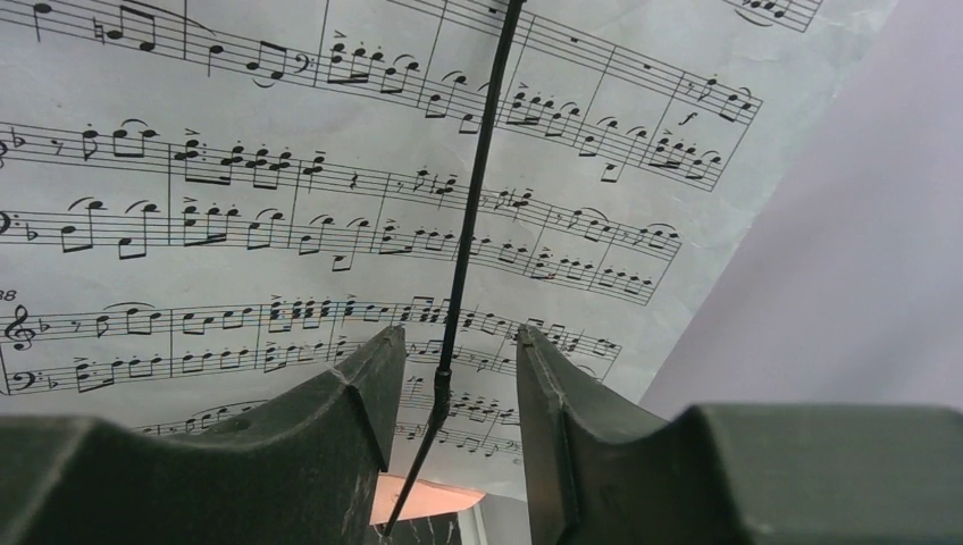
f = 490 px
- If I flick the paper at pixel (239, 135) sideways toward whichever left-or-right border of the image is farthest, does it go right or left?
- Right.
- After mirroring the image top-to-bottom, is the paper at pixel (239, 135) on the left or right side?
- Left.
